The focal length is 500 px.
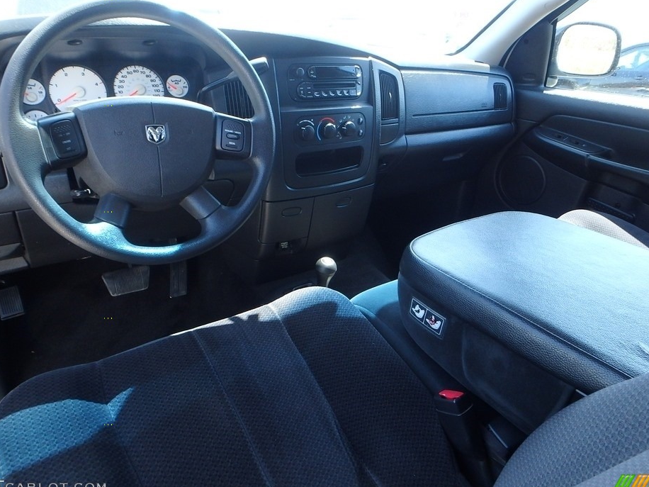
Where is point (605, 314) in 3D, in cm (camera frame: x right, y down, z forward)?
(44, 11, 77)

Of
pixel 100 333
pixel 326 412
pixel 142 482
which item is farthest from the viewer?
pixel 100 333

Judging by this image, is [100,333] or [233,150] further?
[100,333]

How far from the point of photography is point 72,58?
3.61ft

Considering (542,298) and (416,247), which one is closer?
(542,298)

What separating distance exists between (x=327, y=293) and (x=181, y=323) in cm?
85

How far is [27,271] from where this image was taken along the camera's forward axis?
160 centimetres

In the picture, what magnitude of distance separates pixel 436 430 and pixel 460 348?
0.54ft

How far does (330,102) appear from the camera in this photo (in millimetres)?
1479

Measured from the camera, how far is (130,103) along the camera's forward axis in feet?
3.07

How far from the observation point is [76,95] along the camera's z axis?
1120mm

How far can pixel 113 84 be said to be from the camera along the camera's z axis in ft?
3.80

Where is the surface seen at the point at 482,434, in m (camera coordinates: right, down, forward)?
(0.29, 0.35, 0.91)

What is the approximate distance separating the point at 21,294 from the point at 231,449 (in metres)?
1.17

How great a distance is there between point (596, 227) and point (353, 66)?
2.85 feet

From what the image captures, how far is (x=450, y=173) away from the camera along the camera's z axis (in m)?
2.16

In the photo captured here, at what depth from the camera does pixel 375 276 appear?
2.14 m

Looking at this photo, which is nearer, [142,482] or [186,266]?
[142,482]

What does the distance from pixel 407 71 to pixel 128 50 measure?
97cm

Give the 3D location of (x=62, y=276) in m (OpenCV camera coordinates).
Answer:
(-0.89, 0.11, 1.69)

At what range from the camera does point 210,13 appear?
127cm

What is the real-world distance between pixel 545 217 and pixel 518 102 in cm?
111

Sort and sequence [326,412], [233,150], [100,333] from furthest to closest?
[100,333] > [233,150] > [326,412]
